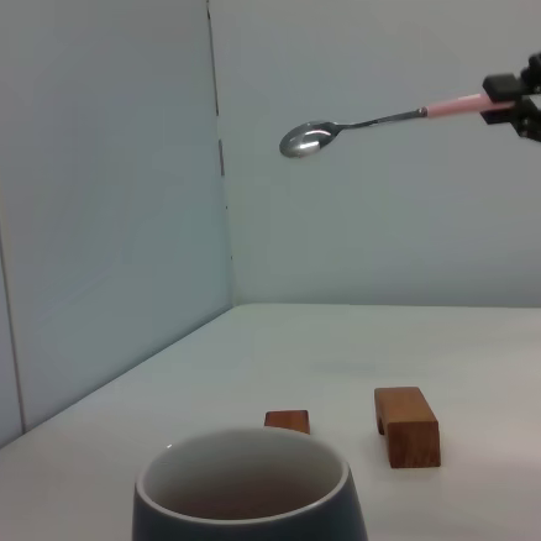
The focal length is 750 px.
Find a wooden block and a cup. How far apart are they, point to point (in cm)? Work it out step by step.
Wooden block: pixel (404, 414), depth ≈ 46.8 cm
Cup: pixel (256, 484), depth ≈ 30.5 cm
Gap across the image ≈ 10.7 cm
Depth gap = 46.8 − 30.5 = 16.3 cm
Distance = √(gap across the image² + depth gap²) = √(10.7² + 16.3²) = 19.5 cm
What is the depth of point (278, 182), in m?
0.898
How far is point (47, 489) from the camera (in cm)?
48.8
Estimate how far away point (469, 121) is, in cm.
79.2
